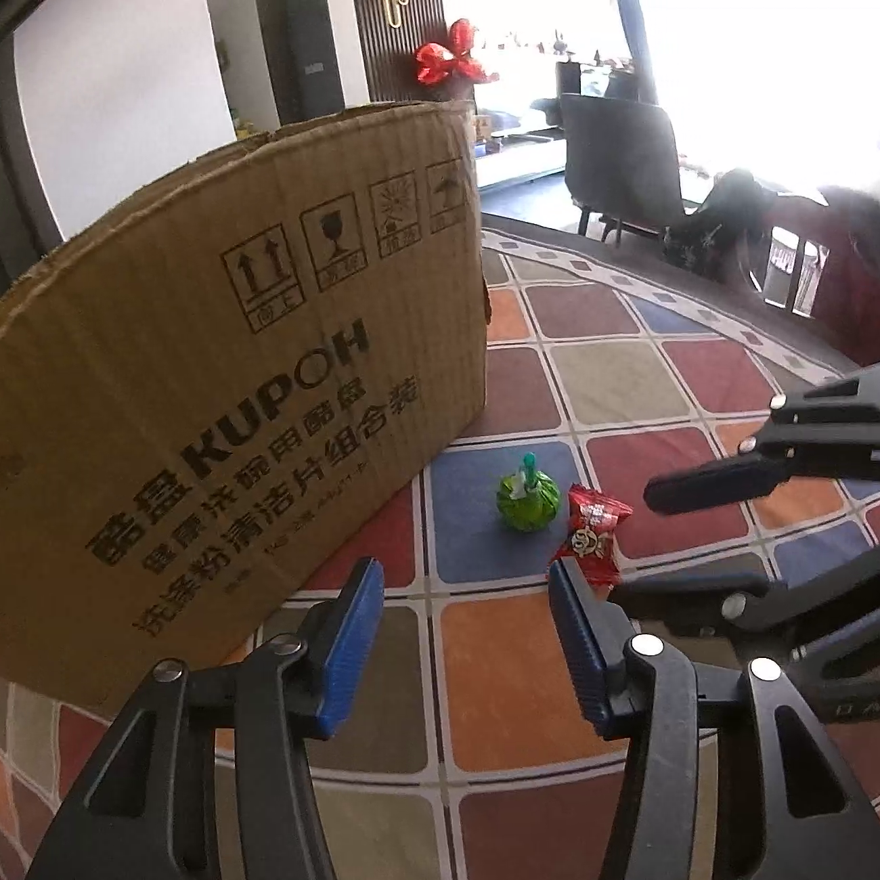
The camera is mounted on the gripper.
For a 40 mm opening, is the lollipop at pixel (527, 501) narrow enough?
Yes.
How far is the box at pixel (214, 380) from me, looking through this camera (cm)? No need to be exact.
9 cm.
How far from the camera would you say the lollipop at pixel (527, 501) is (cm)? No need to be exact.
16 cm.
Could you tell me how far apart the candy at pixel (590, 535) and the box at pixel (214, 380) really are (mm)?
137 mm.
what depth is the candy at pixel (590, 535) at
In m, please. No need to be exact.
0.15 m.
